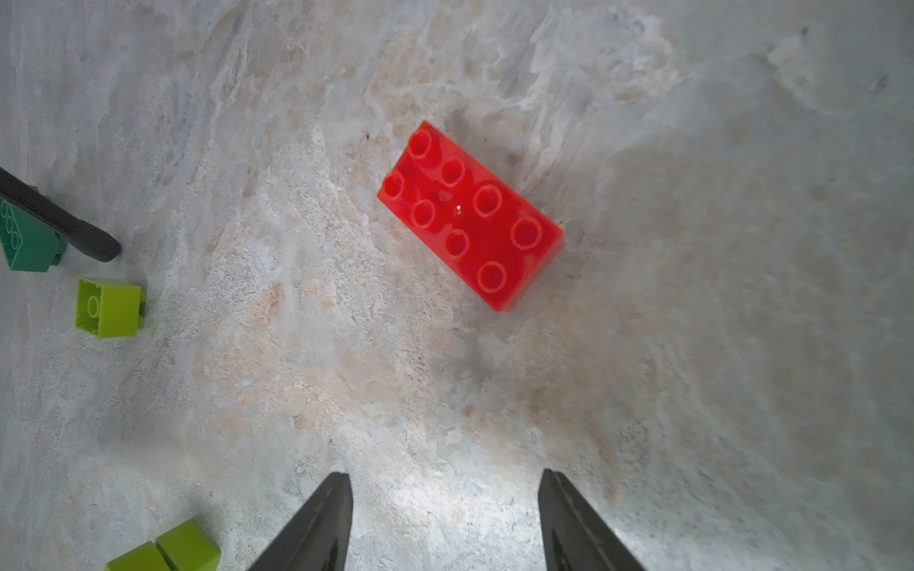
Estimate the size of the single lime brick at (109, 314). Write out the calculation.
True size ≈ 3.4 cm
Edges: (108, 337), (112, 280)
Apparent size = √((112 − 108)² + (337 − 280)²) = 57 px
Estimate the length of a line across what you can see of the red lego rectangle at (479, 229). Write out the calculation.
True size ≈ 6.4 cm
Edges: (397, 162), (536, 276)
Apparent size = √((536 − 397)² + (276 − 162)²) = 180 px
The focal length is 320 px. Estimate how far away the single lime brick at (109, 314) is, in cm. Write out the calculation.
Distance = focal length × true size / apparent size = 320 × 3.4 / 57 = 19.1 cm
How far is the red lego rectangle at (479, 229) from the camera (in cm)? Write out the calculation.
Distance = focal length × true size / apparent size = 320 × 6.4 / 180 = 11.4 cm
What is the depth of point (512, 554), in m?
0.124
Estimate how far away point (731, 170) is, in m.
0.097
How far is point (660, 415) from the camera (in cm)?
10.5
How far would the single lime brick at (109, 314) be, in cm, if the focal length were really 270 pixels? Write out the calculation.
Distance = focal length × true size / apparent size = 270 × 3.4 / 57 = 16.1 cm
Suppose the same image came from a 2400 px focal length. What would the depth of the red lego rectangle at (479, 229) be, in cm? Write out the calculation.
Distance = focal length × true size / apparent size = 2400 × 6.4 / 180 = 85.3 cm
